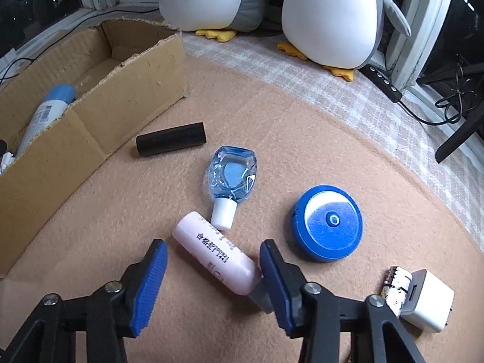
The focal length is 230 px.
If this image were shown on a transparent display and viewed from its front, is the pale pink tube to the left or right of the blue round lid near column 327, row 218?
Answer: Left
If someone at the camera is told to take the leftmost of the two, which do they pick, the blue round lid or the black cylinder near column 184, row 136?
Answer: The black cylinder
